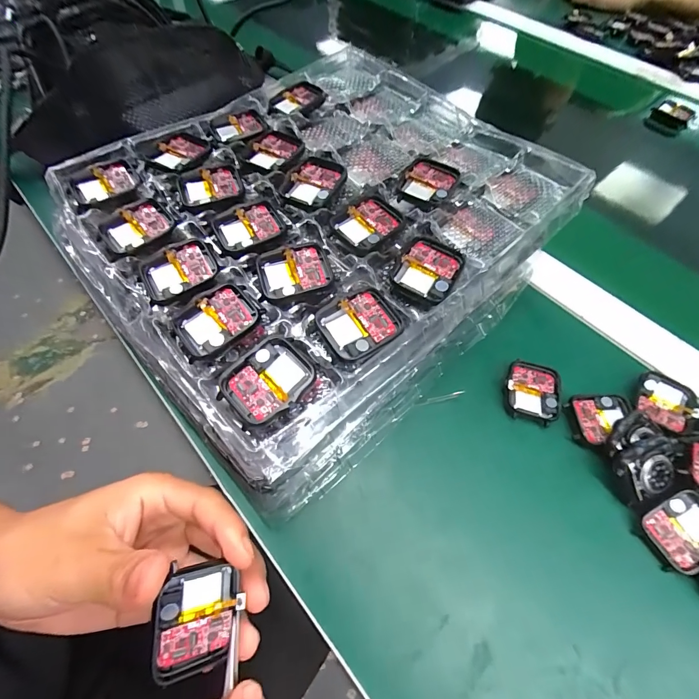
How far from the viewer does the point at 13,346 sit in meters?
1.05

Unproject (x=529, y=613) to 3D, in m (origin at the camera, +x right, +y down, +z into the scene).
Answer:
(0.106, 0.155, 0.208)

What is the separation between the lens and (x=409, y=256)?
22.0 centimetres

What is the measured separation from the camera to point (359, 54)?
32.3 cm

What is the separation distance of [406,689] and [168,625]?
0.13m

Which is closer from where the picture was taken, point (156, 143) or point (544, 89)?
point (156, 143)

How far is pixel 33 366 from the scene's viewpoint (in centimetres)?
103.1

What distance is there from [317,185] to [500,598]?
0.29 m

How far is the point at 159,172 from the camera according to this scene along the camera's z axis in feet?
0.84

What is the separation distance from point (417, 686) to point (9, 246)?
140.3 cm

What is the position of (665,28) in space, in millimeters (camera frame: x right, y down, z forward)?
(509, -517, 570)

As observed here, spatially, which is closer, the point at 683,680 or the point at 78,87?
the point at 683,680

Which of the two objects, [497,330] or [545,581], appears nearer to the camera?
[545,581]

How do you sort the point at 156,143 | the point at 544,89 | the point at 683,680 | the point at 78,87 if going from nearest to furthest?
1. the point at 683,680
2. the point at 156,143
3. the point at 78,87
4. the point at 544,89

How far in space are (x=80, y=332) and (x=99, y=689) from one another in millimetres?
1085

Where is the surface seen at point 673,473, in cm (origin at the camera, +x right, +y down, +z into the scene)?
(20.4, 7.8, 22.3)

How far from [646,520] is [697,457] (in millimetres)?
54

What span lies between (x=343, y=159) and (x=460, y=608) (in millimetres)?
313

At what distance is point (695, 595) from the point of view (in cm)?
20.6

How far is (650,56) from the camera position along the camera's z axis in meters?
0.53

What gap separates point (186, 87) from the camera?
35.8 cm

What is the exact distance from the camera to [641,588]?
0.694ft

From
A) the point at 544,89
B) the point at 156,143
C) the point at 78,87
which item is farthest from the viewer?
the point at 544,89
